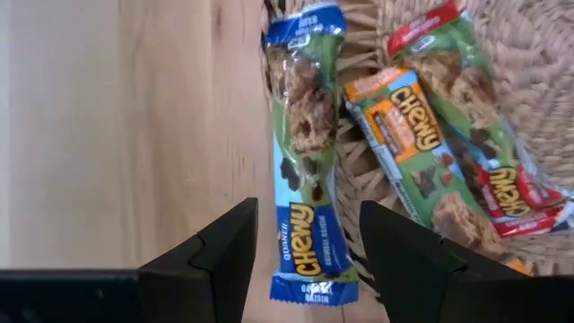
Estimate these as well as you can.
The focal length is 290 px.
### Along the gripper frame's vertical axis, how far is the blue-wrapped bar @ (x=305, y=170) from where the gripper points? Measure in meters. Positive means up.
+0.007

### Give the along-axis distance from the fingertip plane to the blue-wrapped bar @ (x=305, y=170). Measure in meters.
0.027

### Estimate how far the blue-wrapped bar @ (x=305, y=170) sits to the left or right of the gripper tips. Measure in meters. Count right as positive.
-0.003

